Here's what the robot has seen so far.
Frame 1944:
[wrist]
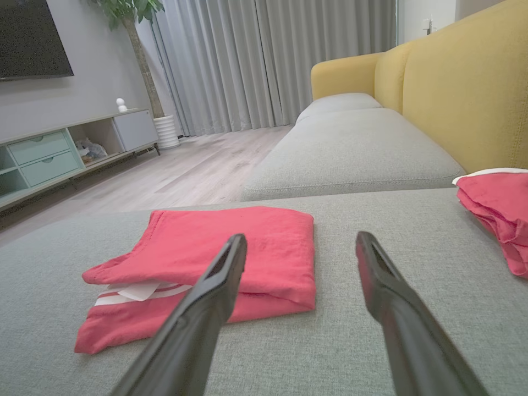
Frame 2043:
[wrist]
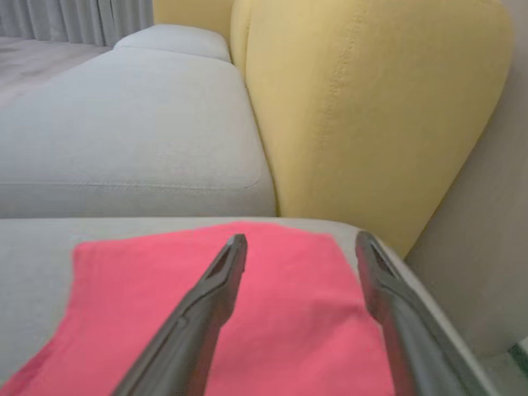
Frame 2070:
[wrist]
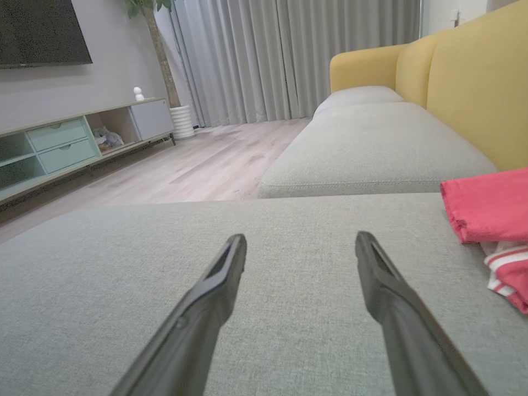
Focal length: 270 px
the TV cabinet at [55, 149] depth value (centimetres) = 198.4
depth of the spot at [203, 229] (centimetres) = 37.7
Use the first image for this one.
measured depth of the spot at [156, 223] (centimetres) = 35.3
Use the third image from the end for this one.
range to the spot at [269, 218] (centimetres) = 30.5
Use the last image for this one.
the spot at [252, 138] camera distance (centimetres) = 289.2
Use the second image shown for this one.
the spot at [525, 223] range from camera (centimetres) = 35.9
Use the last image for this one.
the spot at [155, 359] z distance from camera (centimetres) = 5.8
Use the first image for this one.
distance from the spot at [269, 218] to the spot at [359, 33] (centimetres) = 352.4
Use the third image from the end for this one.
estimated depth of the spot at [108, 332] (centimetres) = 23.8
